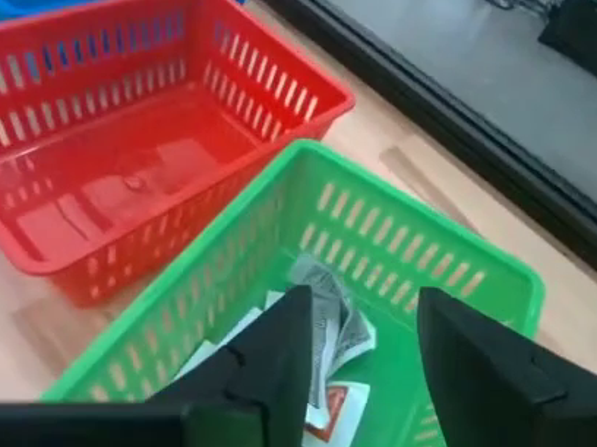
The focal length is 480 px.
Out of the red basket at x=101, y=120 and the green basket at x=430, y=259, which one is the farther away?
the red basket
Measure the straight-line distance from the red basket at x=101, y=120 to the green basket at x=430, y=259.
178 mm
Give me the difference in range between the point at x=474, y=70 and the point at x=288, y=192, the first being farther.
1880 mm
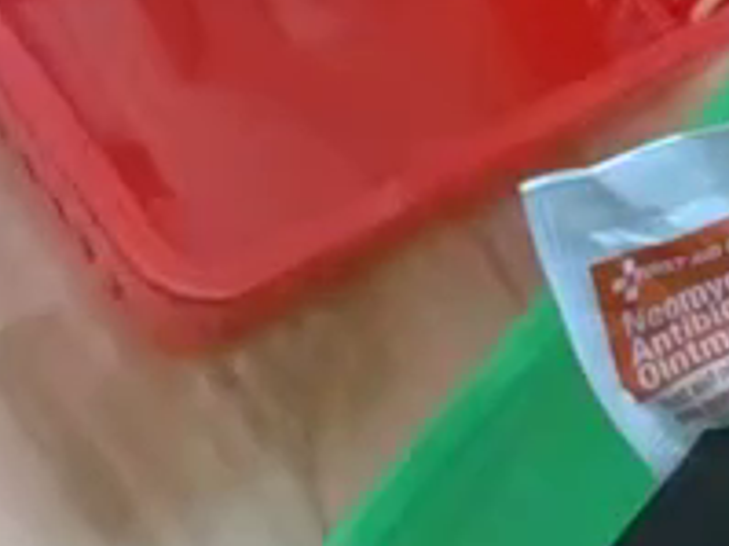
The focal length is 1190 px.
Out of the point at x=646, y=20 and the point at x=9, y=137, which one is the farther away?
the point at x=646, y=20
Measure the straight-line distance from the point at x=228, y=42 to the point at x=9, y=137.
41 mm
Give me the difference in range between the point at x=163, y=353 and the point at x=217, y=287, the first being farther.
56 mm
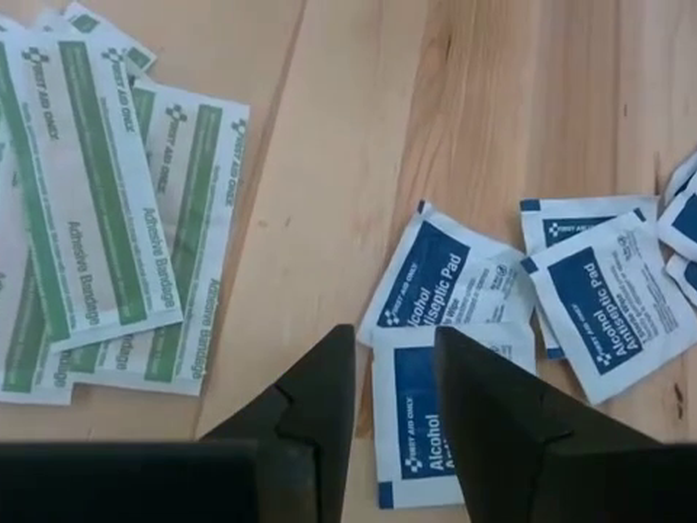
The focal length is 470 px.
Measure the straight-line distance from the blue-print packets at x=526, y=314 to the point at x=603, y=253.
36 mm
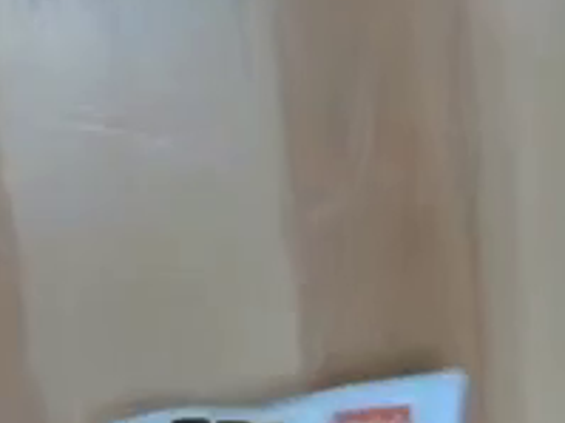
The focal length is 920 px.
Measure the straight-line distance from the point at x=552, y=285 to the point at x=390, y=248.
35 mm
